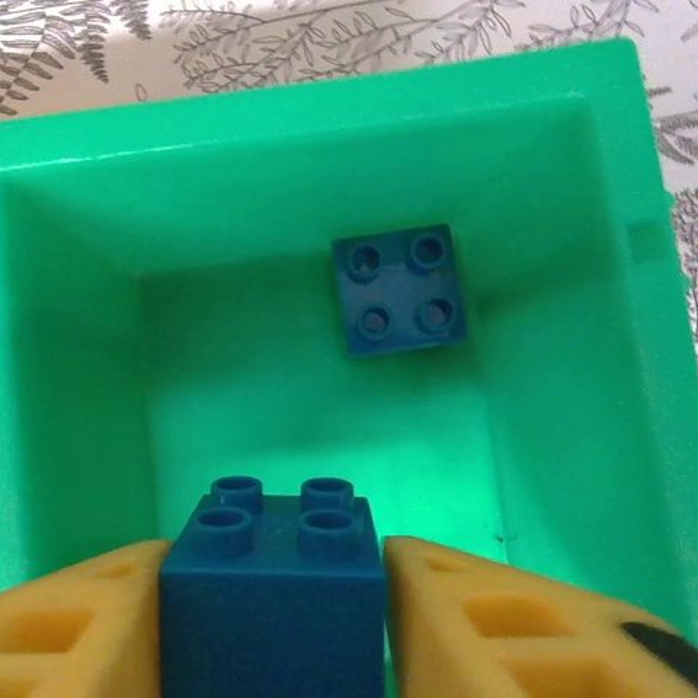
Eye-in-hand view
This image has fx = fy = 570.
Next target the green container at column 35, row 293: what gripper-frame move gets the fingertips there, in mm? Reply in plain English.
Roughly 45 millimetres left, 36 millimetres up and 31 millimetres forward.
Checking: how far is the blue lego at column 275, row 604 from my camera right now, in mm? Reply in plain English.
76 millimetres, roughly.
